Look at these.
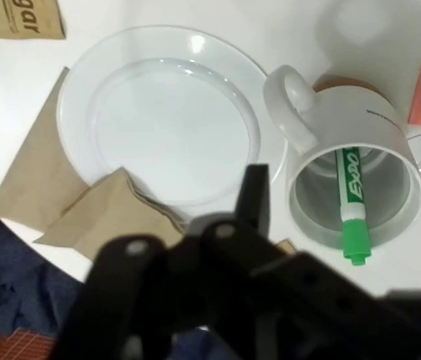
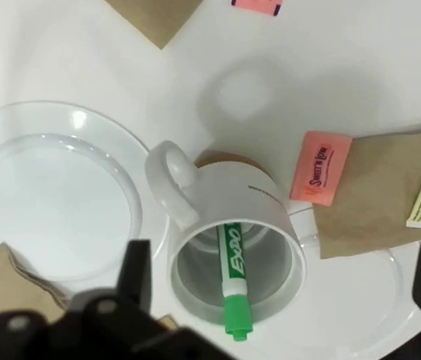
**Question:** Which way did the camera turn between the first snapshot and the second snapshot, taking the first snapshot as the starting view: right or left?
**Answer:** right

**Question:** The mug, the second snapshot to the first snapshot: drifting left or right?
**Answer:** right

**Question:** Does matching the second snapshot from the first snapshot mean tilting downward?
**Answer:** no

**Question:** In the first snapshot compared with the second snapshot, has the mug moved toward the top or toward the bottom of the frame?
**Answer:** toward the top

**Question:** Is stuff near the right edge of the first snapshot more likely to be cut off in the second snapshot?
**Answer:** no

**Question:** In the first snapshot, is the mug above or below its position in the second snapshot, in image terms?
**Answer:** above

